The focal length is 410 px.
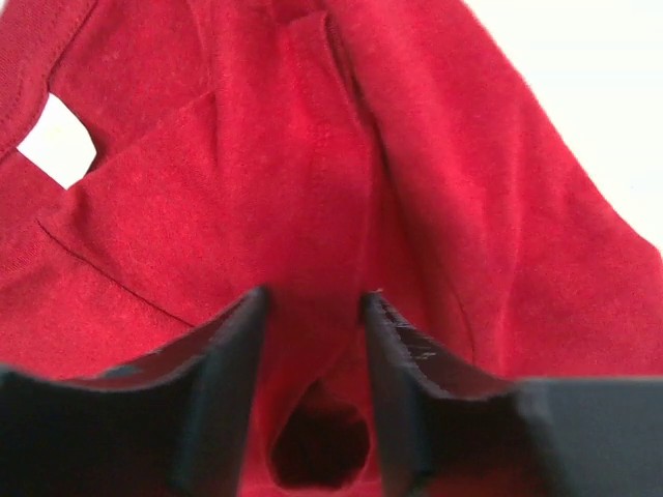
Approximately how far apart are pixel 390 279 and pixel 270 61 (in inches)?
3.47

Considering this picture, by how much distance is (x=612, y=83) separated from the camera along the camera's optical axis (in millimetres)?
165

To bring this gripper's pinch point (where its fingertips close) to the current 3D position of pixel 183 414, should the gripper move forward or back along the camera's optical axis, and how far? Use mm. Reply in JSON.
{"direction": "back", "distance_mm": 86}

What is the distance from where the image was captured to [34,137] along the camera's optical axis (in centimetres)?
15.0

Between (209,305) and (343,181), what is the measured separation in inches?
2.76

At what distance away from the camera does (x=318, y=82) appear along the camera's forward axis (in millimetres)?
139

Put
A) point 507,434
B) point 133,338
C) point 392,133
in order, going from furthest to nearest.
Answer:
point 133,338
point 392,133
point 507,434

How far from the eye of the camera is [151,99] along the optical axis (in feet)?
0.493

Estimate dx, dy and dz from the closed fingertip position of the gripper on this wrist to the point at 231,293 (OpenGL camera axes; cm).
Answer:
(-3.2, 0.2, -0.5)

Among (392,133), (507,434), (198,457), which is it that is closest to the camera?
(507,434)

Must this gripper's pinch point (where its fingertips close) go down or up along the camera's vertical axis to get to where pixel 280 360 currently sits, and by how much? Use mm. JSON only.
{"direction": "down", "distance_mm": 22}

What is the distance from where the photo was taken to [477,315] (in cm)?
14.5

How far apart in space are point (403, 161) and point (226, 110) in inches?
2.50

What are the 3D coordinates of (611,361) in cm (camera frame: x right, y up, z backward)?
(11.1, -4.4, -15.9)

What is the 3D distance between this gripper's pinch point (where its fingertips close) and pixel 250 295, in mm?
26

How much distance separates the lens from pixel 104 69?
5.82 inches

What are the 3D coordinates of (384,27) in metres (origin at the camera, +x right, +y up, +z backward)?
(0.018, 0.072, -0.129)

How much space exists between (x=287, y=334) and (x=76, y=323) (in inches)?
3.35

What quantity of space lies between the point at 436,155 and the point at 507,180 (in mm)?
28

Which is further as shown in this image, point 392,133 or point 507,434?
point 392,133

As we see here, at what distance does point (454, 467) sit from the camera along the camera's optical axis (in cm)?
4.6

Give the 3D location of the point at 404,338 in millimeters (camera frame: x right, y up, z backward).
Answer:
(18, -21, -97)

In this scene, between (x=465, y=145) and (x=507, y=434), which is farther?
(x=465, y=145)

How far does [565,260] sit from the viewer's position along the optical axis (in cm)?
15.5

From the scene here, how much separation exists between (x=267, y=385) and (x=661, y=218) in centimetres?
18.1

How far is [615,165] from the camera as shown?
0.170 meters
